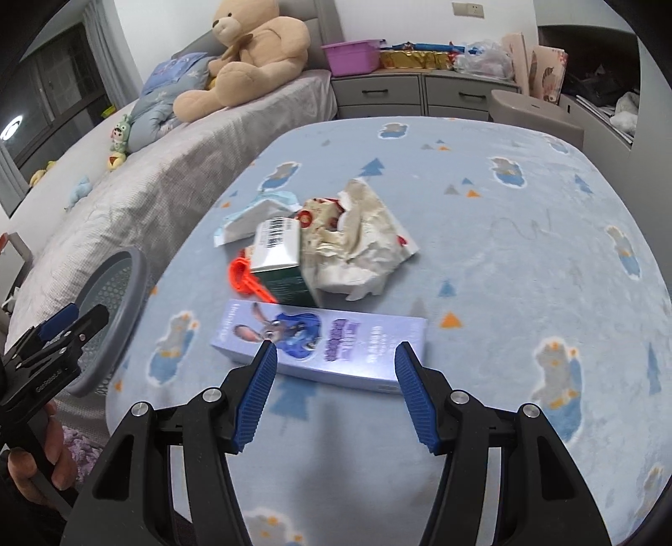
Given the surface at <297, 486> and the surface at <164, 334>, the farther one from the lens is the surface at <164, 334>.
The estimated distance from the surface at <164, 334> to the surface at <171, 303> is 0.042 meters.
The estimated depth of the surface at <151, 296> from the camera is 0.277 meters.
The actual distance between the surface at <203, 264> and the surface at <297, 486> is close to 0.262 meters.
The surface at <203, 264> appears at a camera distance of 0.288 meters.
